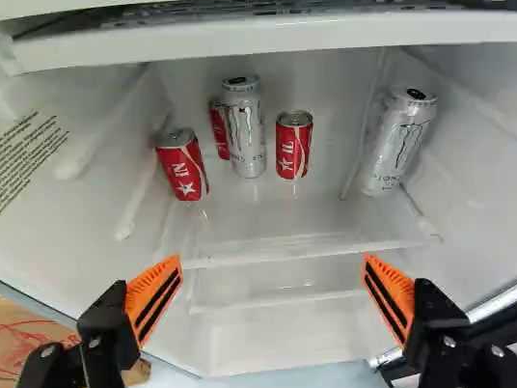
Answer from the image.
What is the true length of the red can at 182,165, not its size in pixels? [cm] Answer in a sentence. Judging from the image, the red can at 182,165 is about 11 cm long.
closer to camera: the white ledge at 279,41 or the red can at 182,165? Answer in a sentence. Of the white ledge at 279,41 and the red can at 182,165, the lower depth value goes to the white ledge.
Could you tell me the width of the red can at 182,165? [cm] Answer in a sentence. Measured across, the red can at 182,165 comes to 6 cm.
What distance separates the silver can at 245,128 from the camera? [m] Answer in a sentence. From the viewpoint of this photo, the silver can at 245,128 is 0.34 m away.
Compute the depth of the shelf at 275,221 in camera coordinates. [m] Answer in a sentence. The camera sees the shelf at 275,221 at a depth of 0.55 m.
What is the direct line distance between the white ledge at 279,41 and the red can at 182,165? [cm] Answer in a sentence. The real-world distance between the white ledge at 279,41 and the red can at 182,165 is approximately 23 cm.
